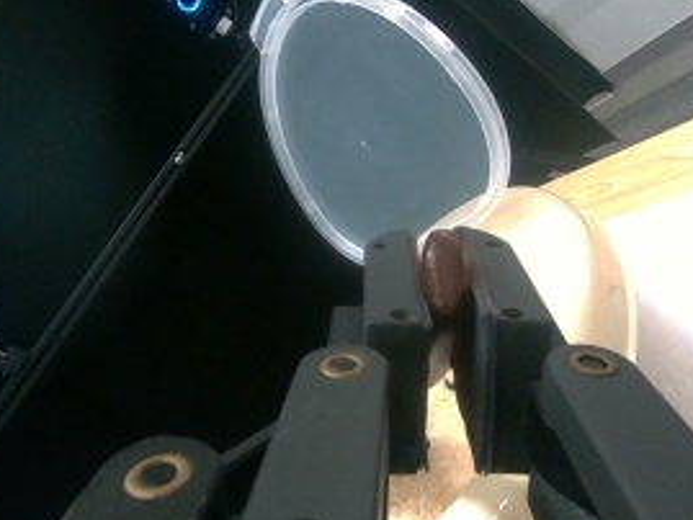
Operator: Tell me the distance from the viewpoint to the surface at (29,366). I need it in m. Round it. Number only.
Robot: 1.1
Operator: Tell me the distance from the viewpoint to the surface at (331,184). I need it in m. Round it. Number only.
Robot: 0.3
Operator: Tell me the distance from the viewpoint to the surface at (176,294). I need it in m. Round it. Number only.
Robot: 1.3
